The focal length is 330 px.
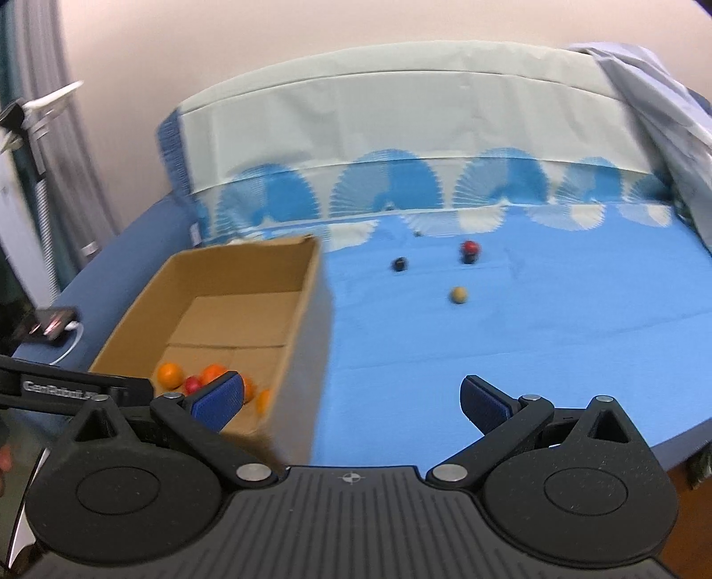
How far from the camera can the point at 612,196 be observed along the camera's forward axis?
2.388ft

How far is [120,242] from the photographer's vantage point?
59.9 centimetres

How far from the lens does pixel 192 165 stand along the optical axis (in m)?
0.739

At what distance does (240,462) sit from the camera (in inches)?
2.37

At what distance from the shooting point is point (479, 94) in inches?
25.64

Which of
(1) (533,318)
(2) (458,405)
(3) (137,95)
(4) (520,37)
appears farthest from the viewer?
(3) (137,95)

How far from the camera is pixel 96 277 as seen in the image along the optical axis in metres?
0.493

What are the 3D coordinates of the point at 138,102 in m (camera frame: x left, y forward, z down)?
(0.692, 0.773, -0.631)

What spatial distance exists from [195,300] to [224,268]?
3.92 inches

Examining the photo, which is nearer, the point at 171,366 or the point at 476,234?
the point at 171,366

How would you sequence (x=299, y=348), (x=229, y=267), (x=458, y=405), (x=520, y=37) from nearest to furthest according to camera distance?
1. (x=299, y=348)
2. (x=458, y=405)
3. (x=229, y=267)
4. (x=520, y=37)

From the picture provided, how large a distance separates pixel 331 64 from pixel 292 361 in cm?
67.9

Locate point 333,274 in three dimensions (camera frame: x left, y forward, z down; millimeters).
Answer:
(39, 657, -47)

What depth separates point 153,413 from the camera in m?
0.078

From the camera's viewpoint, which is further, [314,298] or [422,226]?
[422,226]

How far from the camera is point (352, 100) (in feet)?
2.213

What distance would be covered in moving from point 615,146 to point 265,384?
1044 mm

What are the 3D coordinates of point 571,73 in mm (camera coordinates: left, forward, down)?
(-583, 592, -598)

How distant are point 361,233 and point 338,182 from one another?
14.1 cm

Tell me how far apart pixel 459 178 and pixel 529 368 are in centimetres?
51.7

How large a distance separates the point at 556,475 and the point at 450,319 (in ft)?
1.546

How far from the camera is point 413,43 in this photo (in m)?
0.613

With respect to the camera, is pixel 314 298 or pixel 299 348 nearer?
pixel 299 348
